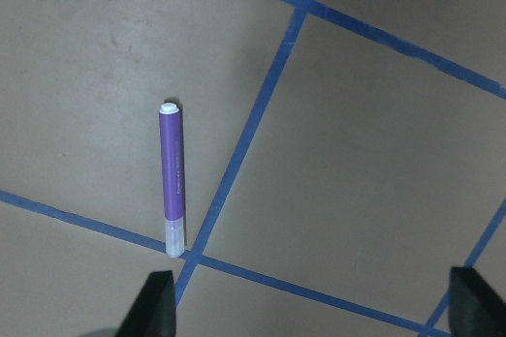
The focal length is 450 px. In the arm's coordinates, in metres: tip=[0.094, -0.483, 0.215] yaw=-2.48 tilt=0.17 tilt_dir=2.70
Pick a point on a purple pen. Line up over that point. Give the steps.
Purple pen: at (171, 130)
Where the gripper would land: (271, 121)
Error right in the image ~ -0.078 m
Error up in the image ~ -0.001 m
Image right, in the arm's axes = (cos(yaw), sin(yaw)) = (cos(-2.48), sin(-2.48)) = (-0.789, -0.614)
Image up, in the arm's axes = (-sin(yaw), cos(yaw)) = (0.614, -0.789)
Move = error right * image right + error up * image up = -0.078 * (-0.789, -0.614) + (-0.001) * (0.614, -0.789) = (0.061, 0.049) m
New position = tip + move = (0.094, -0.483) + (0.061, 0.049) = (0.155, -0.434) m
Distance to move = sqrt(0.061**2 + 0.049**2) = 0.078 m
Lined up before the move (within 0.02 m)? 0.078 >= 0.02, so no
